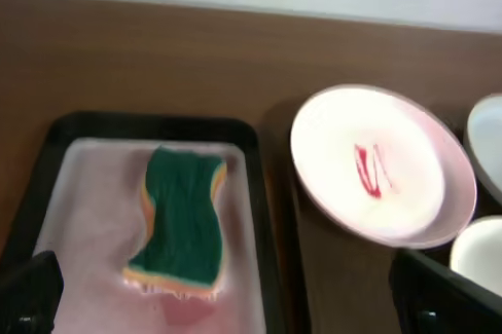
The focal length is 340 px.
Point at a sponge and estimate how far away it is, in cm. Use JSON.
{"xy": [181, 220], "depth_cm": 25.9}
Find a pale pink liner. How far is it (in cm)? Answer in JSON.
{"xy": [88, 220], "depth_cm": 27.9}
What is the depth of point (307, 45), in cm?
51.7
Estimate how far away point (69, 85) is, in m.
0.392
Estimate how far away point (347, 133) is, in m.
0.369
